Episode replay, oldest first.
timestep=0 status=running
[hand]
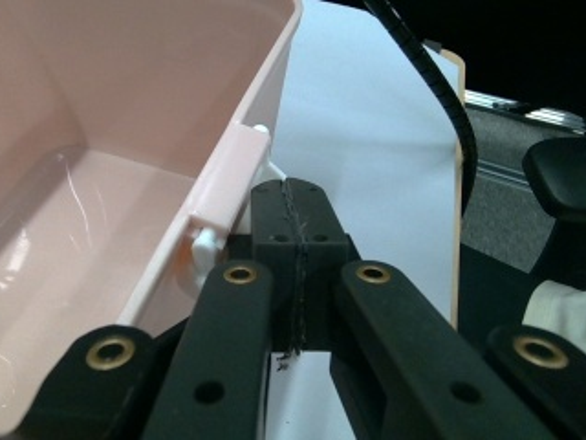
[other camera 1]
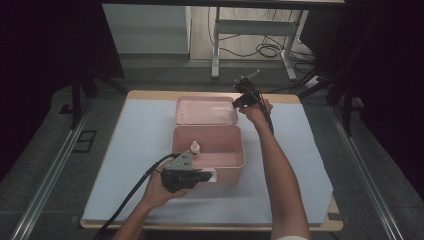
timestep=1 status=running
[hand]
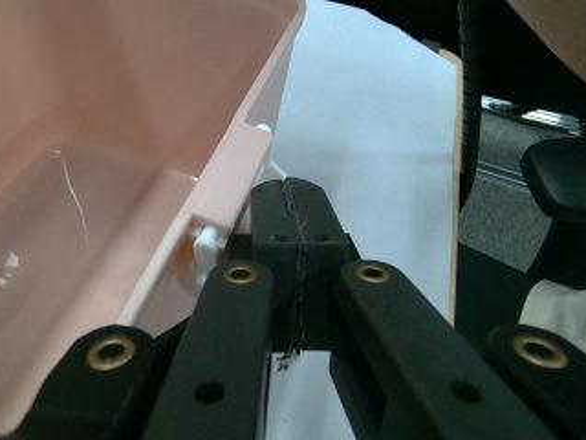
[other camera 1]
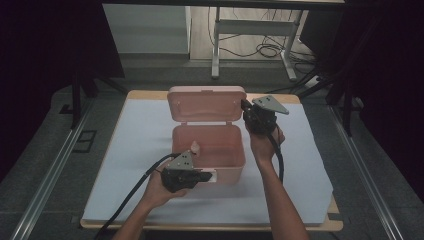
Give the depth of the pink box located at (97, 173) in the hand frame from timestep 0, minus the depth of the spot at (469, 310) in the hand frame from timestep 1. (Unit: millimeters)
-104
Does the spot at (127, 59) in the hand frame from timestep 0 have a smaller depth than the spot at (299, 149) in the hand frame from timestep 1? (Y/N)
Y
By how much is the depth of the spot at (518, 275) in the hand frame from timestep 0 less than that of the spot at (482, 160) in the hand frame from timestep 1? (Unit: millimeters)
895
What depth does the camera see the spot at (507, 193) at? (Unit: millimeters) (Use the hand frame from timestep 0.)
1197
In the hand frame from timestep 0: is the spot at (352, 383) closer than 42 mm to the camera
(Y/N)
N
